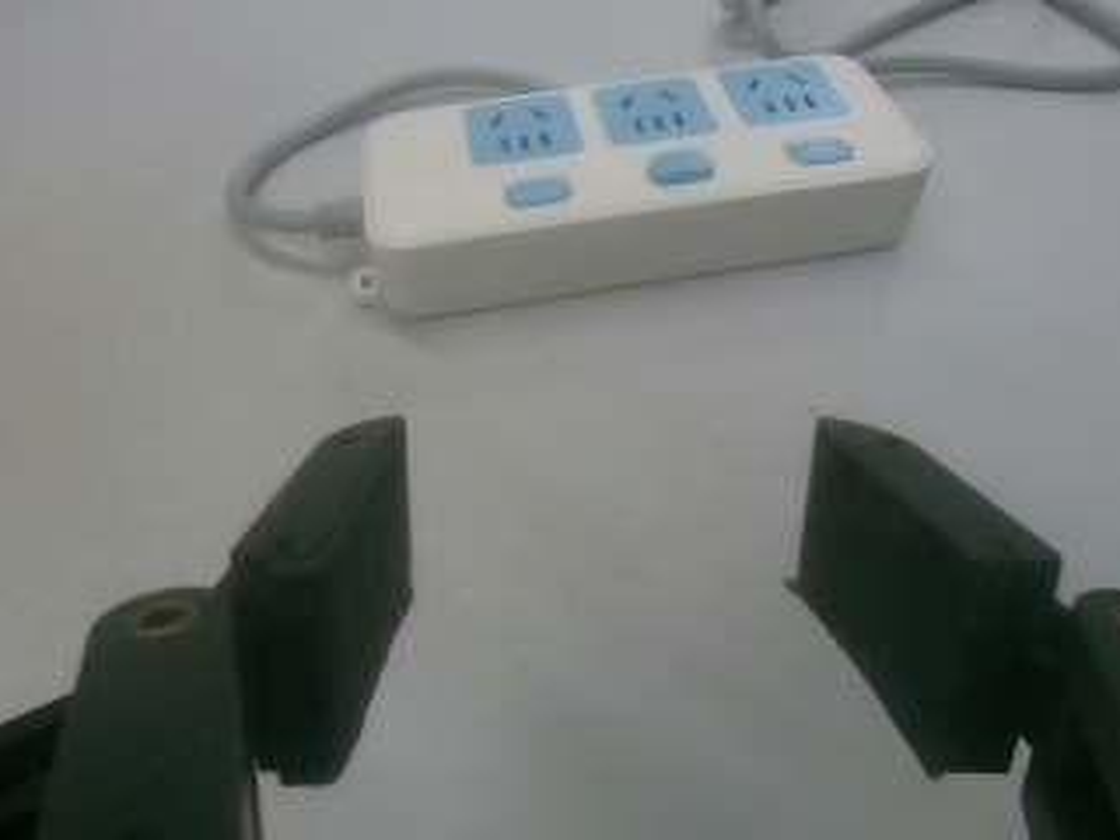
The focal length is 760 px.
The estimate for the length of the white power strip at (694, 173) is 16 cm.
The range from the camera to the white power strip at (694, 173) is 22 cm.
